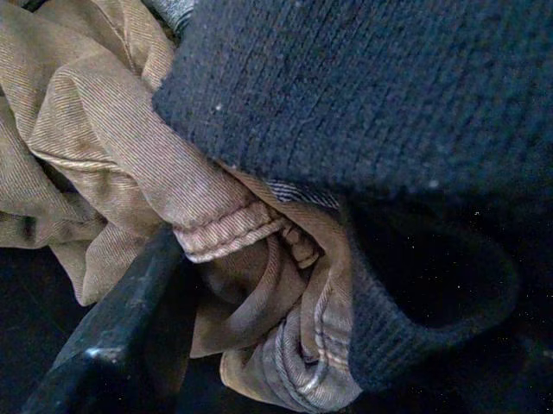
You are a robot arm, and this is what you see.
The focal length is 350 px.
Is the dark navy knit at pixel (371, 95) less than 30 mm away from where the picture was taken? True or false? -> False.
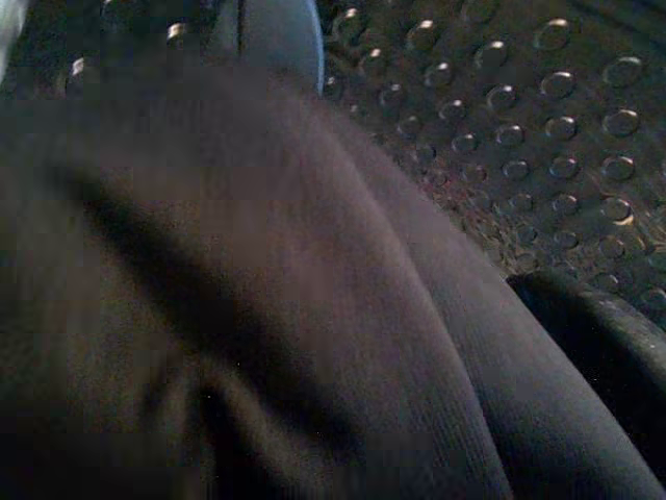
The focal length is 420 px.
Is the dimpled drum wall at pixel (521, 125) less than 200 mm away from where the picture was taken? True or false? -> False.
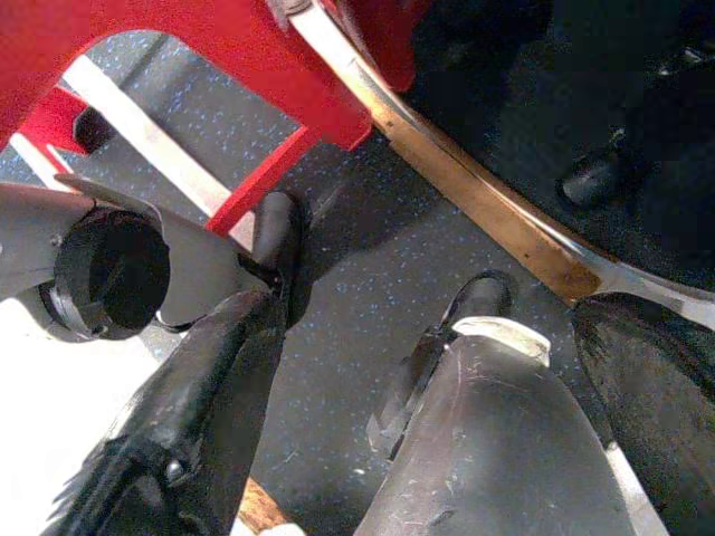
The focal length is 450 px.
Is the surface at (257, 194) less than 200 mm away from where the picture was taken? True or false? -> False.
